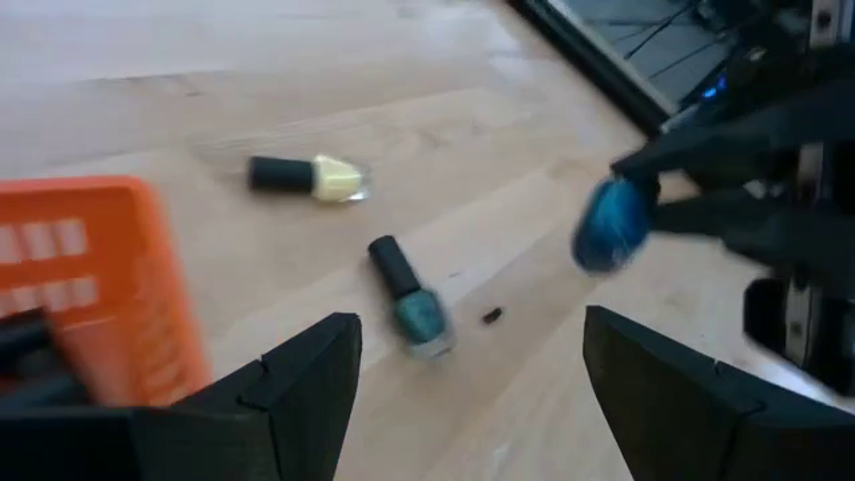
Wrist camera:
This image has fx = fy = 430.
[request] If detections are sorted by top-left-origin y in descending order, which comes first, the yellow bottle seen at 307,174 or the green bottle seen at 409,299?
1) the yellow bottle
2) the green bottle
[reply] 2
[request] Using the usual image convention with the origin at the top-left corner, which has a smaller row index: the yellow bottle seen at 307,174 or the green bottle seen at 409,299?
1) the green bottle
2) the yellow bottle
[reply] 2
